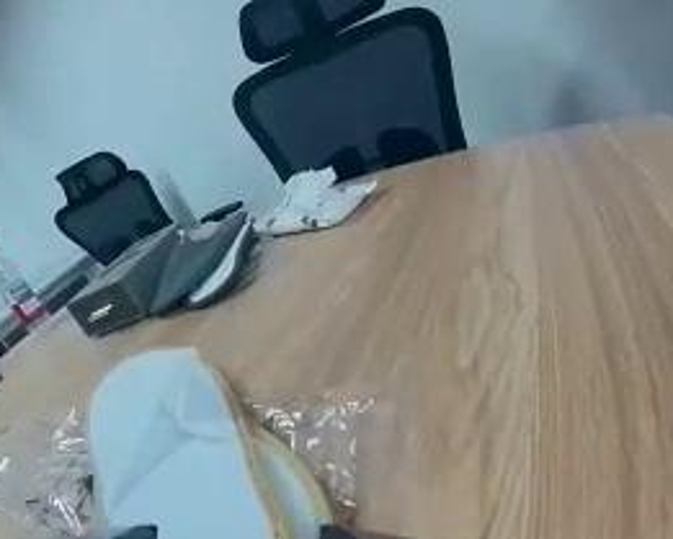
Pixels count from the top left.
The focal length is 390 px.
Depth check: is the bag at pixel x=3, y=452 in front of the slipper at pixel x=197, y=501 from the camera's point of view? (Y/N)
N
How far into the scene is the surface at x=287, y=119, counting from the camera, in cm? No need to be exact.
98 centimeters
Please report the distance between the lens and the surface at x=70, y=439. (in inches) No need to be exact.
11 inches
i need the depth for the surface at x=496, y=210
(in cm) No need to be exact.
39 centimeters
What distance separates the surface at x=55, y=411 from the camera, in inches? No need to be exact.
13 inches
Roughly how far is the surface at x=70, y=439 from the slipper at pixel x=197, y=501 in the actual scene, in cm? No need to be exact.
23 centimeters
